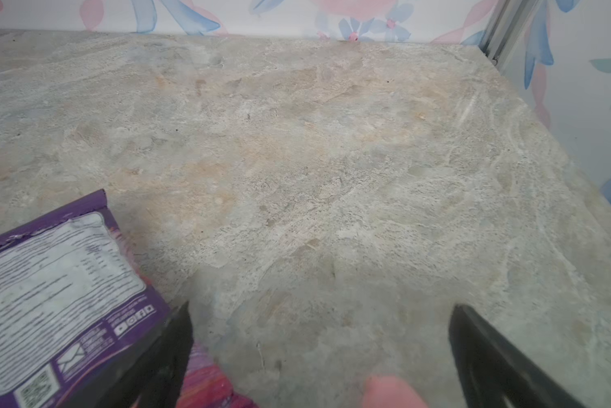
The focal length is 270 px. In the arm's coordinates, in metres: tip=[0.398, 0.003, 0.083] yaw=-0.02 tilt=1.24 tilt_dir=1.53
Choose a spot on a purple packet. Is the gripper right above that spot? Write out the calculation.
Purple packet: at (54, 301)
Spot straight below the gripper: (312, 366)
Offset right in the picture ≈ -0.120 m
Offset up in the picture ≈ 0.018 m
Picture right, in the arm's axes = (cos(yaw), sin(yaw)) = (cos(-0.02), sin(-0.02)) = (1.000, -0.020)
Picture up, in the arm's axes = (-sin(yaw), cos(yaw)) = (0.020, 1.000)
Move = offset right × picture right + offset up × picture up = -0.120 × (1.000, -0.020) + 0.018 × (0.020, 1.000) = (-0.120, 0.020) m
Target = tip + move = (0.398, 0.003) + (-0.120, 0.020) = (0.278, 0.023) m
Distance to move = √((-0.120)² + 0.020²) = 0.122 m
Lined up (within 0.02 m)? 0.122 ≥ 0.02, so no
